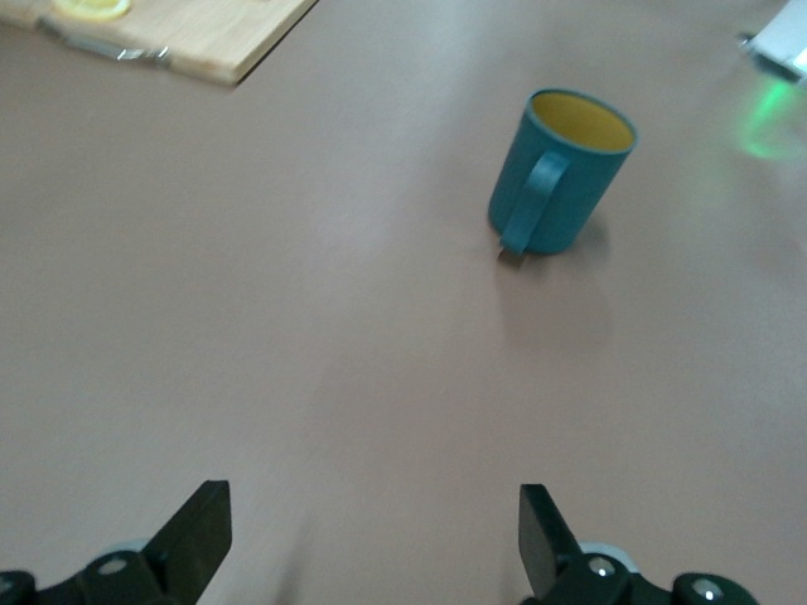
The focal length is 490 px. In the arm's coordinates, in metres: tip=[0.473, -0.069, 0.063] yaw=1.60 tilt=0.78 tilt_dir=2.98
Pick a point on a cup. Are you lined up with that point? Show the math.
Cup: at (563, 177)
Going straight down, the gripper lands at: (356, 543)
Offset right in the picture ≈ 0.119 m
Offset up in the picture ≈ 0.217 m
Picture right, in the arm's axes = (cos(yaw), sin(yaw)) = (cos(1.60), sin(1.60)) = (-0.029, 1.000)
Picture up, in the arm's axes = (-sin(yaw), cos(yaw)) = (-1.000, -0.029)
Move = offset right × picture right + offset up × picture up = 0.119 × (-0.029, 1.000) + 0.217 × (-1.000, -0.029) = (-0.220, 0.113) m
Goal = tip + move = (0.473, -0.069) + (-0.220, 0.113) = (0.253, 0.044) m
Distance to move = √((-0.220)² + 0.113²) = 0.247 m
Lined up (within 0.02 m)? 0.247 ≥ 0.02, so no
